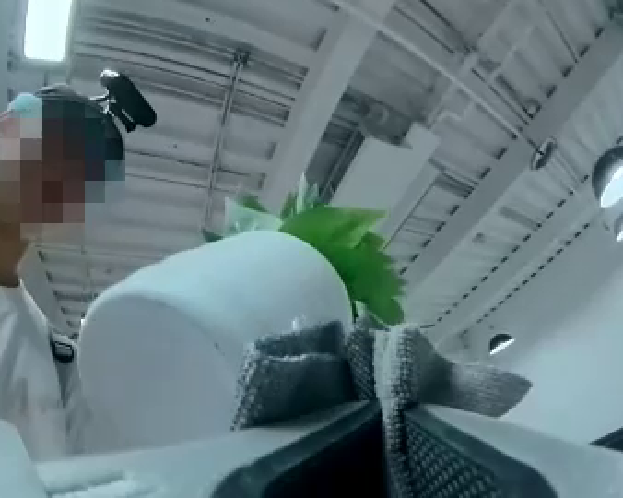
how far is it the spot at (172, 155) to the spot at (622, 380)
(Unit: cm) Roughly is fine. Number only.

641

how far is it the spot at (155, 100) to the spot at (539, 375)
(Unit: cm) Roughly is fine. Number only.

641

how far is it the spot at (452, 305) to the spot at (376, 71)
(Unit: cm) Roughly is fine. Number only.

410

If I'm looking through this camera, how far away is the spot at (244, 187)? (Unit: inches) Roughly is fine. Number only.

81

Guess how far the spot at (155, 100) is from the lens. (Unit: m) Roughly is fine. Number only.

1.50

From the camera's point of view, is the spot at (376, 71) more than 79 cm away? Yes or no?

yes

